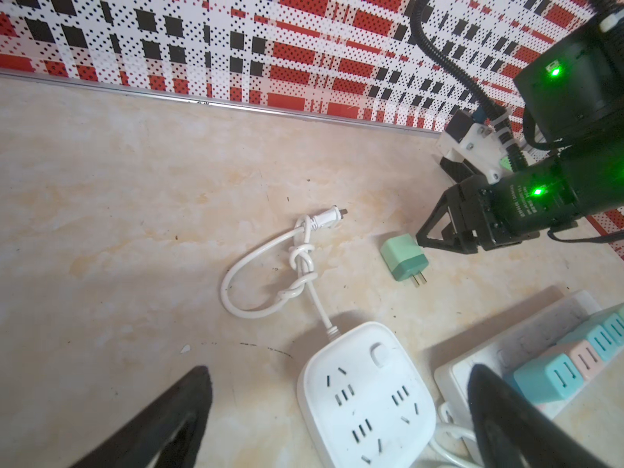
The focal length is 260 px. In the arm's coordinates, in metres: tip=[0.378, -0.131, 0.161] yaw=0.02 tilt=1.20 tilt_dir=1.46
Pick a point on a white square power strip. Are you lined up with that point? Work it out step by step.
White square power strip: pixel (363, 395)
Spot straight below the gripper: (278, 432)
Gap right in the image ≈ 0.060 m
Gap up in the image ≈ 0.022 m
Image right, in the arm's axes = (cos(yaw), sin(yaw)) = (cos(0.02), sin(0.02)) = (1.000, 0.020)
Image up, in the arm's axes = (-sin(yaw), cos(yaw)) = (-0.020, 1.000)
Move = gap right × image right + gap up × image up = 0.060 × (1.000, 0.020) + 0.022 × (-0.020, 1.000) = (0.060, 0.023) m
Goal = tip + move = (0.378, -0.131) + (0.060, 0.023) = (0.438, -0.108) m
Length of the move = √(0.060² + 0.023²) = 0.064 m
Lined up (within 0.02 m)? 0.064 ≥ 0.02, so no
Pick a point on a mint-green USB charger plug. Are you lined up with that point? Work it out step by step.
Mint-green USB charger plug: pixel (402, 254)
Spot straight below the gripper: (278, 432)
Gap right in the image ≈ 0.120 m
Gap up in the image ≈ 0.161 m
Image right, in the arm's axes = (cos(yaw), sin(yaw)) = (cos(0.02), sin(0.02)) = (1.000, 0.020)
Image up, in the arm's axes = (-sin(yaw), cos(yaw)) = (-0.020, 1.000)
Move = gap right × image right + gap up × image up = 0.120 × (1.000, 0.020) + 0.161 × (-0.020, 1.000) = (0.117, 0.163) m
Goal = tip + move = (0.378, -0.131) + (0.117, 0.163) = (0.495, 0.032) m
Length of the move = √(0.117² + 0.163²) = 0.201 m
Lined up (within 0.02 m)? 0.201 ≥ 0.02, so no
